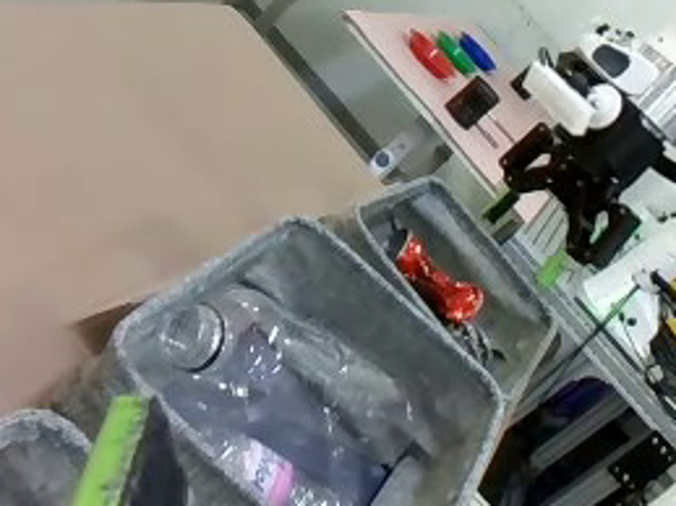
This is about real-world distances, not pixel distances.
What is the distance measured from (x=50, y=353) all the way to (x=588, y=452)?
193.3 cm

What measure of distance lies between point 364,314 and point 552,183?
220 mm

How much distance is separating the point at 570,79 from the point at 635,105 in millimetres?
62

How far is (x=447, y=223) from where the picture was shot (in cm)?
105.8

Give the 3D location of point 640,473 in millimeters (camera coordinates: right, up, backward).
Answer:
(692, -524, -2085)

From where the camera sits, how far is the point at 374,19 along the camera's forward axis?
224.7 centimetres

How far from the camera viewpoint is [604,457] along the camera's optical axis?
2.191 metres

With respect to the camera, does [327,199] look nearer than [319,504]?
No

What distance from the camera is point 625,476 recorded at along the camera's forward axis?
6.810 ft

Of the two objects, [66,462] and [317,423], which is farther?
[317,423]

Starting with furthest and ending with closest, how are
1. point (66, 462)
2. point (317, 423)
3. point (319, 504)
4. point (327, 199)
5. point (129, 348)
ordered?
point (327, 199) → point (317, 423) → point (319, 504) → point (129, 348) → point (66, 462)

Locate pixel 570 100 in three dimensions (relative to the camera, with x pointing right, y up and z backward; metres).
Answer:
(0.189, 0.122, -0.745)

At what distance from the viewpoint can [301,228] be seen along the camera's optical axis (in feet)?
2.365

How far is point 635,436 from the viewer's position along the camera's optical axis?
2169mm

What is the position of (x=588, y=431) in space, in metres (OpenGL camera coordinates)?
(0.625, -0.461, -2.311)

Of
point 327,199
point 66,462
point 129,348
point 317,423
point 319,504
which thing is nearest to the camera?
point 66,462

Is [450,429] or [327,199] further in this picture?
[327,199]

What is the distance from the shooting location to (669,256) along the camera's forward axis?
2.074 m

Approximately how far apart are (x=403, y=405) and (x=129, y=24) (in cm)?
46.4

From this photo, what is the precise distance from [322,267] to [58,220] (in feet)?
0.675

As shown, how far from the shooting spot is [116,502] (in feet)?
0.385

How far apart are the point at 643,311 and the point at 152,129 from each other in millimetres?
1719

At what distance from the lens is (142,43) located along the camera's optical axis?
90.8 cm
